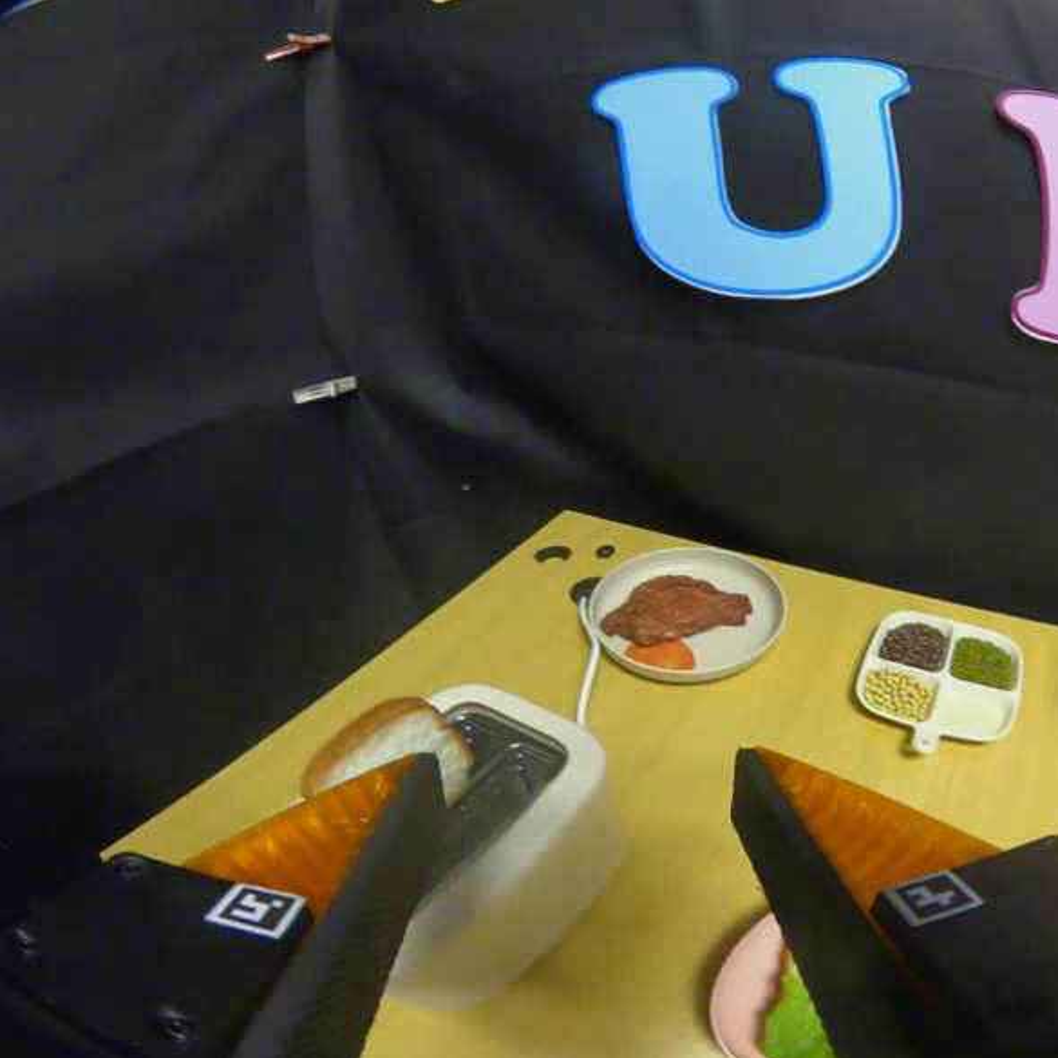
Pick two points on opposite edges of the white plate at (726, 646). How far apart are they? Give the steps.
Actual size: about 21.0 cm
Opposite edges: (586, 615), (785, 615)
Size in pixels = 785 - 586 = 199 px
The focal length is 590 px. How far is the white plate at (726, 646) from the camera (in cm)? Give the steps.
Depth = focal length * actual size / size in pixels = 590 * 21.0 / 199 = 62.3 cm
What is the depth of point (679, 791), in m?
0.42
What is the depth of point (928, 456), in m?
0.57
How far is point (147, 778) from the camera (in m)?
0.65
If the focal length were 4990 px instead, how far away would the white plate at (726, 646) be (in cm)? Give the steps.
Depth = focal length * actual size / size in pixels = 4990 * 21.0 / 199 = 526.6 cm
